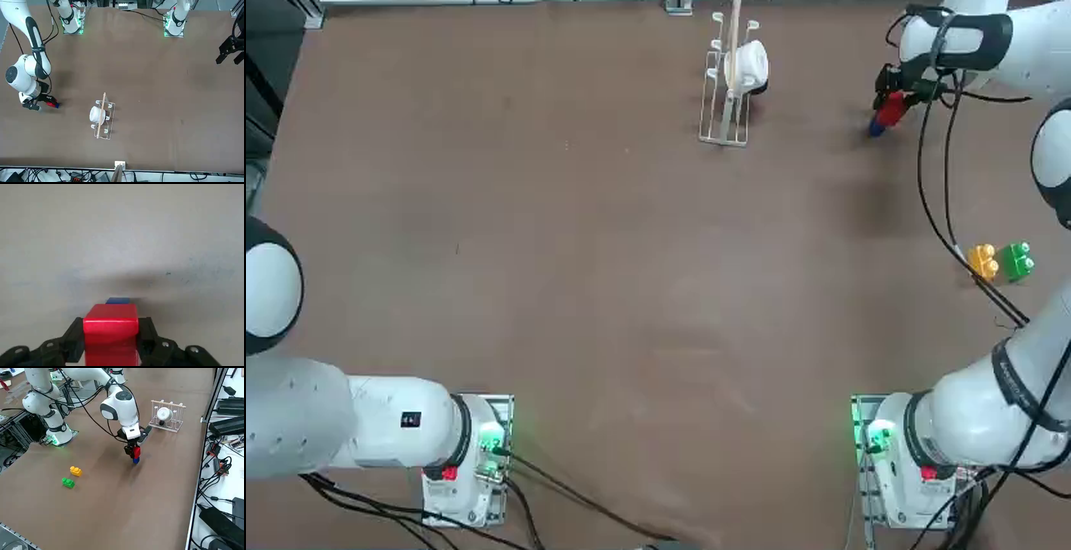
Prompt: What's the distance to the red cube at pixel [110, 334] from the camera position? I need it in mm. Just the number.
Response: 122

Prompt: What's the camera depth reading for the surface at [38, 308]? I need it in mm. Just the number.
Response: 244

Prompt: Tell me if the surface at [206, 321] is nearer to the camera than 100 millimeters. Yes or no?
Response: no

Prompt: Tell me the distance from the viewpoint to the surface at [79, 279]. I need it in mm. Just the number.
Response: 237

